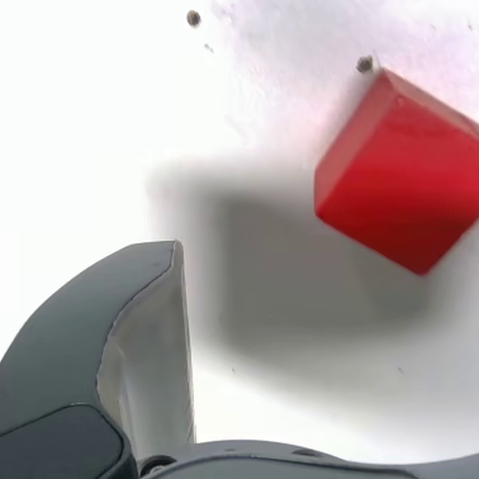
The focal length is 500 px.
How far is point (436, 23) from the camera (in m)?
0.15
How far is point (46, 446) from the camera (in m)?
0.07
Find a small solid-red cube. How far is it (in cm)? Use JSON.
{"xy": [411, 171], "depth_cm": 13.5}
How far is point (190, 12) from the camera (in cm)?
16.2
